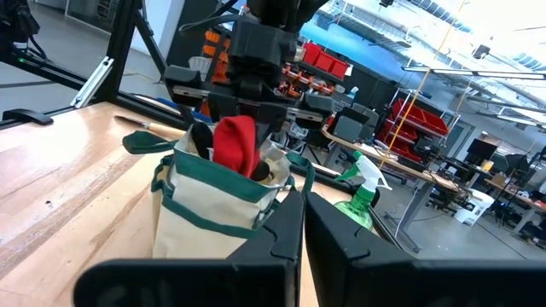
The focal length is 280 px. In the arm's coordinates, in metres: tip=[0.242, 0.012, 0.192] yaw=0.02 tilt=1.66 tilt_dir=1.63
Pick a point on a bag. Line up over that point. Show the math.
Bag: pixel (223, 205)
Going straight down, the gripper lands: below the picture
Error right in the picture ~ -0.031 m
Error up in the picture ~ 0.125 m
Picture right, in the arm's axes = (cos(yaw), sin(yaw)) = (cos(0.02), sin(0.02)) = (1.000, 0.020)
Picture up, in the arm's axes = (-sin(yaw), cos(yaw)) = (-0.020, 1.000)
Move = error right * picture right + error up * picture up = -0.031 * (1.000, 0.020) + 0.125 * (-0.020, 1.000) = (-0.034, 0.124) m
Goal = tip + move = (0.242, 0.012) + (-0.034, 0.124) = (0.208, 0.136) m
Length of the move = sqrt((-0.034)**2 + 0.124**2) = 0.129 m
Lined up already (within 0.02 m)? 0.129 >= 0.02, so no
